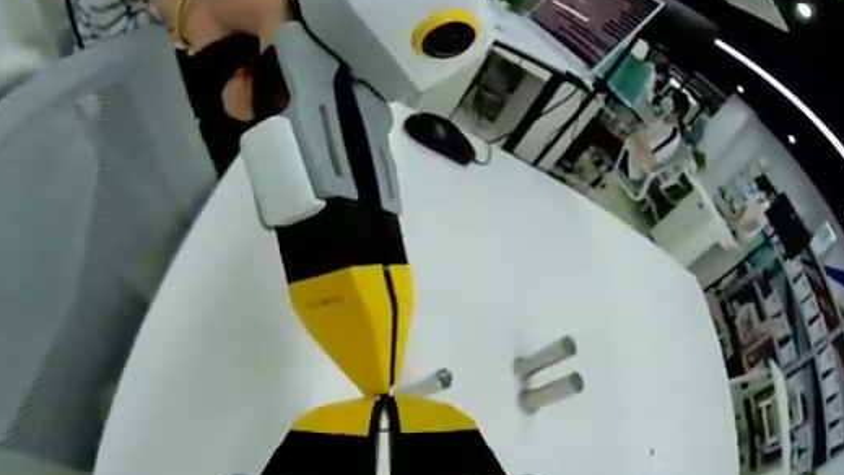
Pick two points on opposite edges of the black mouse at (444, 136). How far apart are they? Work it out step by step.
Physical size ≈ 10.3 cm
Opposite edges: (408, 118), (474, 151)
Size in pixels = sqrt((474 - 408)^2 + (151 - 118)^2) = 74 px
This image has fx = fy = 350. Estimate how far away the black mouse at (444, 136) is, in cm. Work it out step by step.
Depth = focal length * physical size / size in pixels = 350 * 10.3 / 74 = 48.7 cm
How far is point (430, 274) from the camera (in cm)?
32.6
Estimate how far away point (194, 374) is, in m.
0.20
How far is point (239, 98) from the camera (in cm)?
13.6
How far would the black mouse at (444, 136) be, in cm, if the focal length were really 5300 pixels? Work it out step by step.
Depth = focal length * physical size / size in pixels = 5300 * 10.3 / 74 = 737.7 cm
